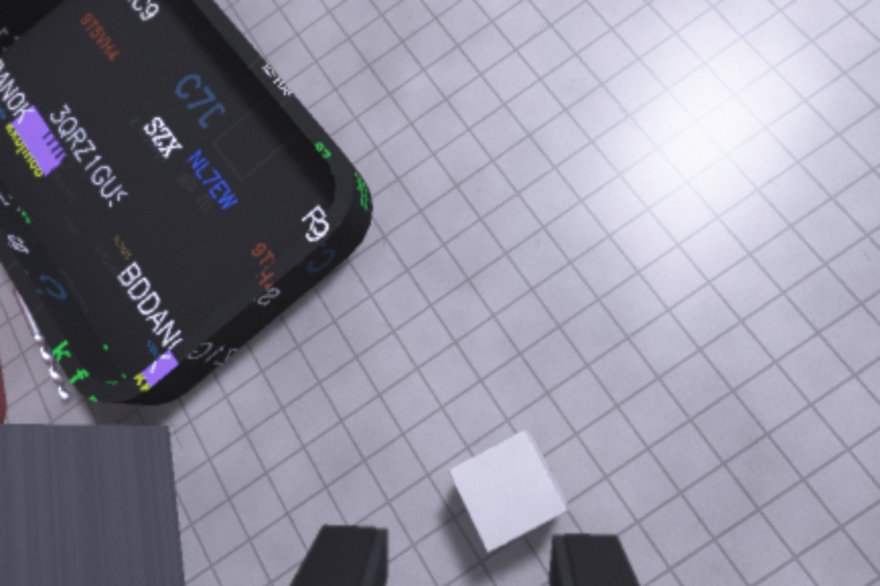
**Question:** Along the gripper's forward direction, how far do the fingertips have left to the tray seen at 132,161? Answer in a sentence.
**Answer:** Looking down the gripper's axis, the fingertips are behind the tray seen at 132,161 by 15.1 cm.

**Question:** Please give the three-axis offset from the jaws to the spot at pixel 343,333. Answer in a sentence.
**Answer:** In the end effector's own frame, reaching the spot at pixel 343,333 takes a move of 4.8 cm to the left, 0.4 cm up and 10.8 cm forward.

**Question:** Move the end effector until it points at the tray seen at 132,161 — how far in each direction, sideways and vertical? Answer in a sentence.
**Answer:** The horizontal and vertical correction to target the tray seen at 132,161 is 14.0 cm to the left and 6.4 cm up.

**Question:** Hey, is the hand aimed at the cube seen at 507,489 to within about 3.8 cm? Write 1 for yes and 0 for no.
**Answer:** 1

